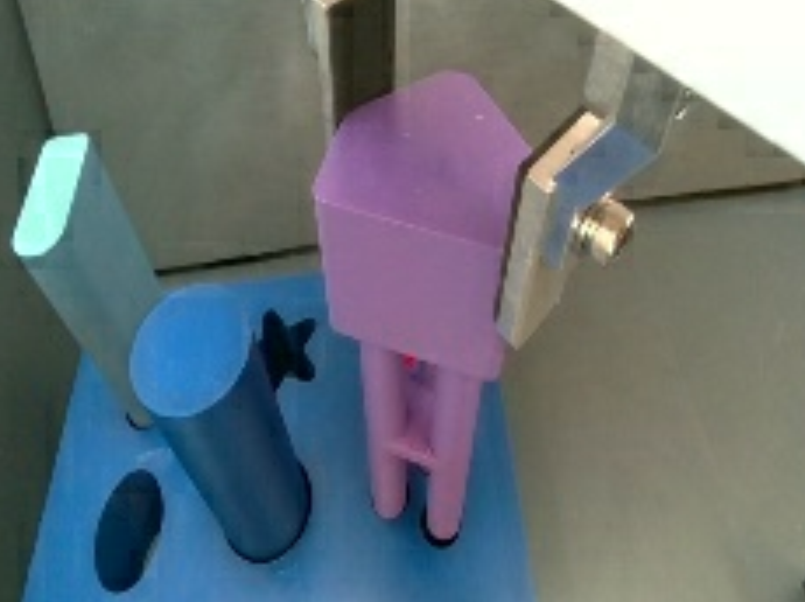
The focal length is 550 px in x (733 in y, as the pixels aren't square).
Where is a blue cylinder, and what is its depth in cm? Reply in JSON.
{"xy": [197, 365], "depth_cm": 17.8}
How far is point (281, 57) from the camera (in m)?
0.37
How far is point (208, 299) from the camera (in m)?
0.19
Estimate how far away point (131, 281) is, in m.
0.26
